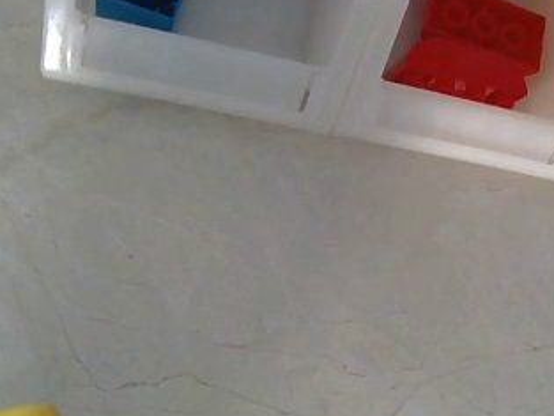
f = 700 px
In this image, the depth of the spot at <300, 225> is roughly 317 mm.
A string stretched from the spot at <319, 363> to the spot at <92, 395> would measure 94 mm.
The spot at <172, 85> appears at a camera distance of 280 mm.
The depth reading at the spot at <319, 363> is 307 mm.
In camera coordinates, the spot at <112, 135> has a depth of 306 mm.
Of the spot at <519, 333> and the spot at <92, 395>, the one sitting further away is the spot at <519, 333>.
